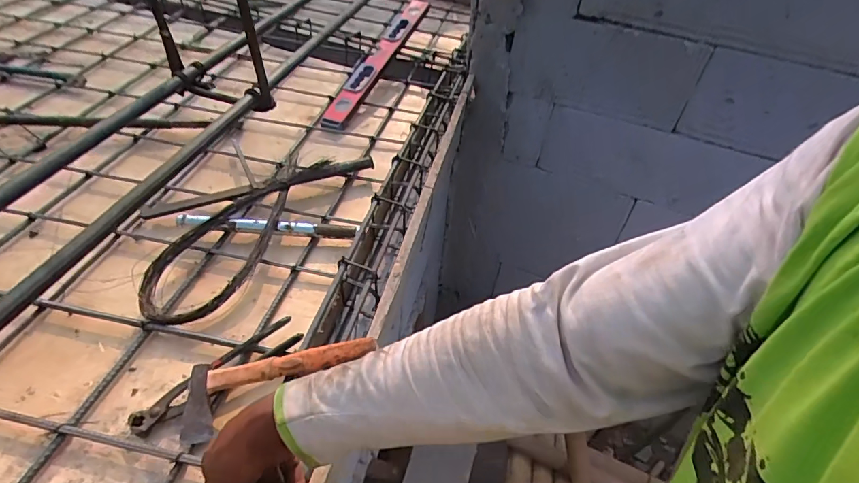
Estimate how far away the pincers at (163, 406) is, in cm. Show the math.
Opposite edges: (134, 434), (299, 333)
True size: about 25.9 cm
Apparent size = sqrt((299 - 134)^2 + (434 - 333)^2) = 193 px
Focal length: about 450 px
Depth = focal length * true size / apparent size = 450 * 25.9 / 193 = 60.4 cm
